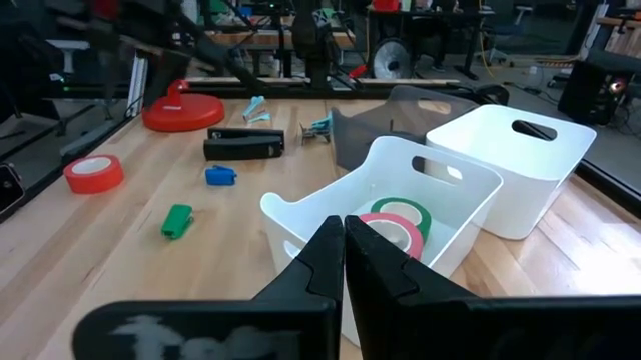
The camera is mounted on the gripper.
**A person stands across from the camera looking straight at it. To that person, is the black stapler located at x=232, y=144 on the left or right side of the green tape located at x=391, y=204?**
right

**Rotate this image 180 degrees: would the black stapler then appear lower than the green tape?**
yes

**From the camera's view, which way should the black stapler be slid if it is meant to get closer to the green tape sideways: right or left?**
right

